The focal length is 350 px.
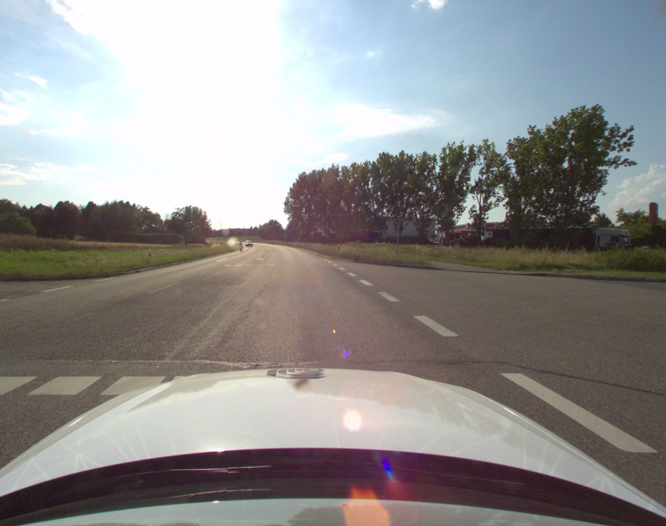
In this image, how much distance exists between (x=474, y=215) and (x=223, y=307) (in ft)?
178

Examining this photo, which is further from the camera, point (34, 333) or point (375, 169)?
point (375, 169)

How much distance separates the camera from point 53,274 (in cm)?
1316

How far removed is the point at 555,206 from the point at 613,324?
4725cm

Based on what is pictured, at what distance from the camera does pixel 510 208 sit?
48.2 m

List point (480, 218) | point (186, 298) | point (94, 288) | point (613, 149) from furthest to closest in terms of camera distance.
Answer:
point (480, 218) → point (613, 149) → point (94, 288) → point (186, 298)

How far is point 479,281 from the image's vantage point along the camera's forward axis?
13342mm

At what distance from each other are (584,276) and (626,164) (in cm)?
3925

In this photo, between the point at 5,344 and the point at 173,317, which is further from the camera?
the point at 173,317

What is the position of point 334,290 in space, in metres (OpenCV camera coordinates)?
(-0.02, 0.81, 10.79)

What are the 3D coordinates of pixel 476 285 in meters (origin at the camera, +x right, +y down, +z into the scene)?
(4.58, 0.67, 12.17)

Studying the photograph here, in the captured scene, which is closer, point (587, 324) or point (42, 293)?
point (587, 324)

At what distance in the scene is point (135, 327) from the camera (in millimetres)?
6091

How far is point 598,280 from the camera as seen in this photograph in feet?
48.2

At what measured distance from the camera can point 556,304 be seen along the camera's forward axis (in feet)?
29.2

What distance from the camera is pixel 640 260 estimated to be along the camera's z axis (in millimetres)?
18246

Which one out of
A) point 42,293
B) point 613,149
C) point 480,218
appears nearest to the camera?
point 42,293

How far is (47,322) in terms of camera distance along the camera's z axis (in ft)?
20.8

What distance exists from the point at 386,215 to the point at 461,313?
240ft

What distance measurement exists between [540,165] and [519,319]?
51650 millimetres

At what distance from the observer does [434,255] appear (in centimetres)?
2796

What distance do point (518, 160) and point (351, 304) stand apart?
1933 inches

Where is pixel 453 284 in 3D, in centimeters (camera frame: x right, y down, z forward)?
(389, 67, 1230)
